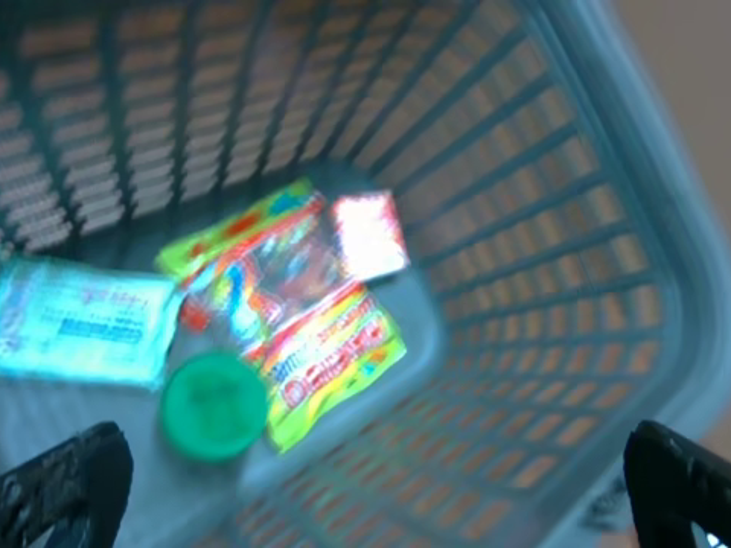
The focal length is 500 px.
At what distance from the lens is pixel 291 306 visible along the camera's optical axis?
0.406 meters

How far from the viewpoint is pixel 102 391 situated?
0.353 meters

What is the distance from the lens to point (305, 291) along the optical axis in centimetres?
41.3

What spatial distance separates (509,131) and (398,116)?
0.332 feet

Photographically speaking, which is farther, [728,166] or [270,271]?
[728,166]

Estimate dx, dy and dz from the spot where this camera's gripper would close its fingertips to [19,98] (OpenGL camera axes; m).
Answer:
(-0.154, 0.111, -0.125)

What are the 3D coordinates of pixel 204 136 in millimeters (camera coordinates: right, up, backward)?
(-104, 90, -326)

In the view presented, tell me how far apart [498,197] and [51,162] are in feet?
0.957

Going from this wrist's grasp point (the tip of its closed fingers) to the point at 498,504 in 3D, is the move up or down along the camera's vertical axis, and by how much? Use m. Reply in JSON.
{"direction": "down", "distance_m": 0.077}

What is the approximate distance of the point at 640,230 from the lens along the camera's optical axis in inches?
11.81

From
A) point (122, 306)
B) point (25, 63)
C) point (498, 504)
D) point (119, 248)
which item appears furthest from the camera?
point (119, 248)

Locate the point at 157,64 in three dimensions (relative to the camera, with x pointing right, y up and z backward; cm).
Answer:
(-10.1, 10.2, -24.4)

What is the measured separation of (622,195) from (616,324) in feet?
0.280

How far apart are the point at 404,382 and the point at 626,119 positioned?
0.274 m

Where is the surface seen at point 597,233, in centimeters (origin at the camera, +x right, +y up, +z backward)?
(15.5, 2.7, -32.3)

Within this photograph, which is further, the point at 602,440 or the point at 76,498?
the point at 602,440

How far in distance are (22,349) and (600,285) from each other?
385mm

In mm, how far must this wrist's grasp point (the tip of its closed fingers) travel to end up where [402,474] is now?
231

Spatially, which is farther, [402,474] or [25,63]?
[402,474]

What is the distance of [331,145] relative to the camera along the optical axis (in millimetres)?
437

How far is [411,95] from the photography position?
1.275ft

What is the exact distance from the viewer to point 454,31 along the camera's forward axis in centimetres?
33.3

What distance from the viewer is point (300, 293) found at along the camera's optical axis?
412 millimetres

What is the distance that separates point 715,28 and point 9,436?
637 mm

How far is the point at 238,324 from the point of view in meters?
0.394

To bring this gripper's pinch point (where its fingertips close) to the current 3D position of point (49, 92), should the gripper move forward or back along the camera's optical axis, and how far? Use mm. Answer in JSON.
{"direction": "forward", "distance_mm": 131}

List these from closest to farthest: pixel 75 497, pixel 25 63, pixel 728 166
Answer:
pixel 75 497 → pixel 25 63 → pixel 728 166
